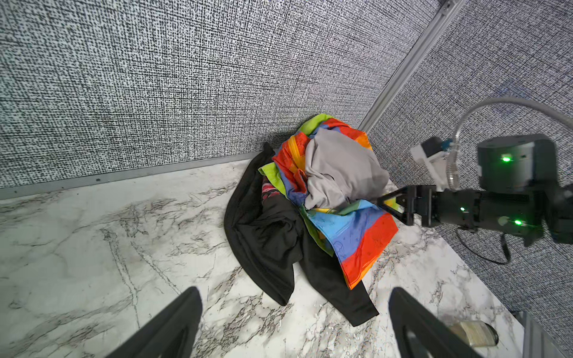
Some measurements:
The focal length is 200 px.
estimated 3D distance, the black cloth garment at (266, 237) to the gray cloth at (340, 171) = 186 millimetres
